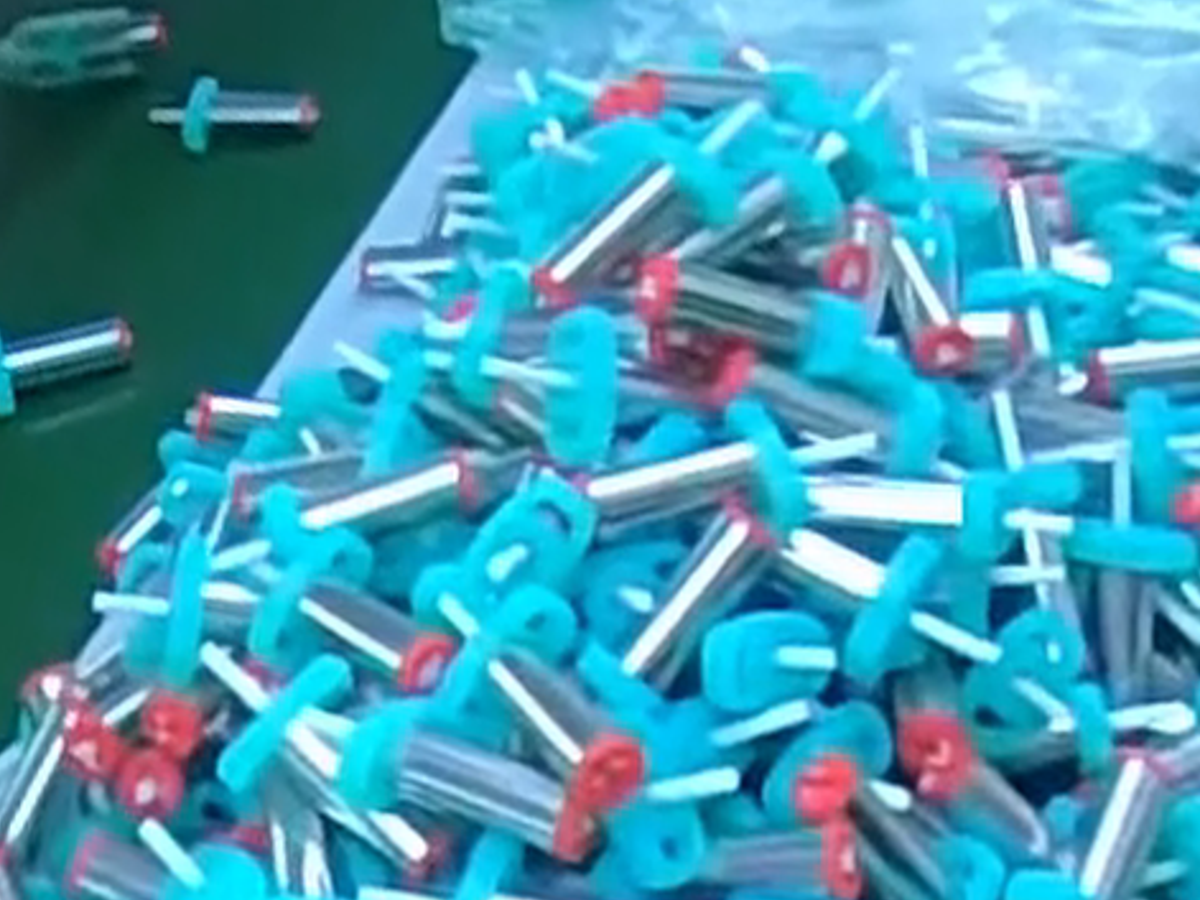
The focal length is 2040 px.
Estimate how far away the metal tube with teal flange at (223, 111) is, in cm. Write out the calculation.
Edge pixels: (150, 124), (313, 97)
Real span ~ 5.9 cm
Span in pixels = sqrt((313 - 150)**2 + (124 - 97)**2) = 165 px
Distance from the camera = focal length * real span / span in pixels = 2040 * 5.9 / 165 = 72.9 cm
